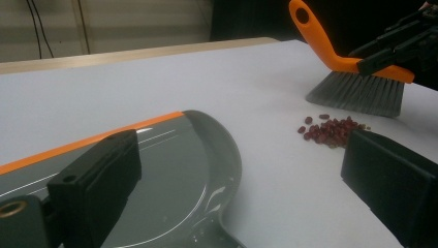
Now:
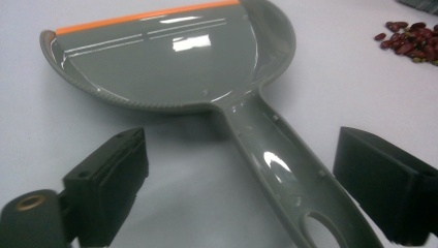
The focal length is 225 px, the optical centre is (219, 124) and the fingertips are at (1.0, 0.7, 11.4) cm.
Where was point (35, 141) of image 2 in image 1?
out of view
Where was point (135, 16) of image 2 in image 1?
[86, 140]
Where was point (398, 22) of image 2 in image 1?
[311, 116]
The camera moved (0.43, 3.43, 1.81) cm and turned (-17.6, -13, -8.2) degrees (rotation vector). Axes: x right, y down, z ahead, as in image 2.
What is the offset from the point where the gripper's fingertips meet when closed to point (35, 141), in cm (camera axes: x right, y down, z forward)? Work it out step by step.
Same point in image 1: out of view, so can't triangulate
Depth ≈ 13.6 cm
Right of the camera = (x - centre x) · depth / focal length = (35 - 219) · 13.6 / 225 = -11.1 cm
Down from the camera = (y - centre y) · depth / focal length = (141 - 124) · 13.6 / 225 = 1.0 cm
Offset = (right, down, depth) - fingertips = (-11.1, 1.0, 13.6) - (1.0, 0.7, 11.4) = (-12.1, 0.3, 2.2) cm
Is that point where the fingertips would close? no
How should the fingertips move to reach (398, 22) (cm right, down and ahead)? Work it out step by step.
Same point in image 1: (311, 116)
Lens distortion: small
Corrected for the turn = (311, 116) rotated by (17.6, 13, 8.2) degrees = (391, 58)
Shift in y = 58 - 22 = 36 px
Pixels from centre = 58 - 124 = -66 px
Depth = (focal length · move down - pixels from centre · move ahead) / shift = (225 · 3.43 - (-66) · 1.81) / 36 = (771.75 - (-119.46)) / 36 = 891.21 / 36 = 24.8 cm
Right of the camera ≈ 20.0 cm
Down from the camera ≈ -11.4 cm
Offset = (right, down, depth) - fingertips = (20.0, -11.4, 24.8) - (1.0, 0.7, 11.4) = (19.0, -12.1, 13.4) cm
Is that point where the fingertips would close? no
